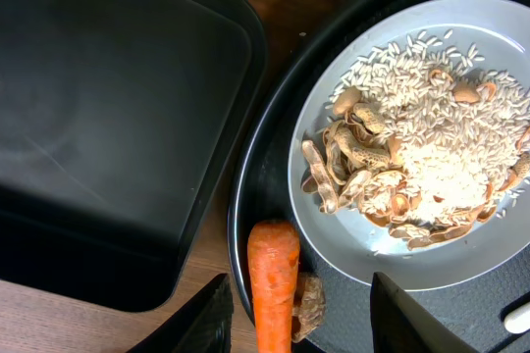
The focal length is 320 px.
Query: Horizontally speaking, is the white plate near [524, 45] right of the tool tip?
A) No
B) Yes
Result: B) Yes
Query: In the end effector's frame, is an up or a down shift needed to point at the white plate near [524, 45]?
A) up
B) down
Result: A) up
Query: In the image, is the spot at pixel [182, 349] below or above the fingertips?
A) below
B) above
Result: A) below
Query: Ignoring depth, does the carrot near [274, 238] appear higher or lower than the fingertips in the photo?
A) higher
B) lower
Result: A) higher
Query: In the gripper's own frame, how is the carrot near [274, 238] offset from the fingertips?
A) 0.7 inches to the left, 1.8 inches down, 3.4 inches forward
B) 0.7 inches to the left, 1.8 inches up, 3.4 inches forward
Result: A) 0.7 inches to the left, 1.8 inches down, 3.4 inches forward
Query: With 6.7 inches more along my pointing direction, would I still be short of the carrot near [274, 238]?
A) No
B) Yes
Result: A) No
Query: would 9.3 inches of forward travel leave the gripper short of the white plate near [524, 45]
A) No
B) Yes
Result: A) No
